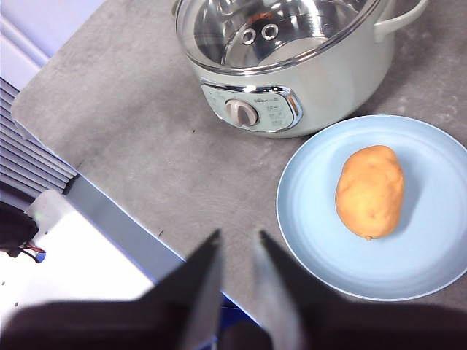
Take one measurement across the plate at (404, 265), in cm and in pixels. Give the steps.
Physical span: about 19.7 cm
Edge pixels: (371, 115), (371, 299)
Apparent span = 299 - 115 = 184 px
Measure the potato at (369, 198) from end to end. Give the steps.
Physical span: about 8.9 cm
Edge pixels: (369, 147), (369, 239)
Apparent span = 239 - 147 = 92 px
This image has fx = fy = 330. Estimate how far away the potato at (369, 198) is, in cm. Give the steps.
Depth = focal length * physical span / apparent span = 330 * 8.9 / 92 = 31.9 cm
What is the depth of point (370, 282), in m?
0.32
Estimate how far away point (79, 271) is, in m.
0.46
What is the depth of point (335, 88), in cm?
34.2
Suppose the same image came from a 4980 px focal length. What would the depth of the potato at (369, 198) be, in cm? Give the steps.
Depth = focal length * physical span / apparent span = 4980 * 8.9 / 92 = 481.8 cm
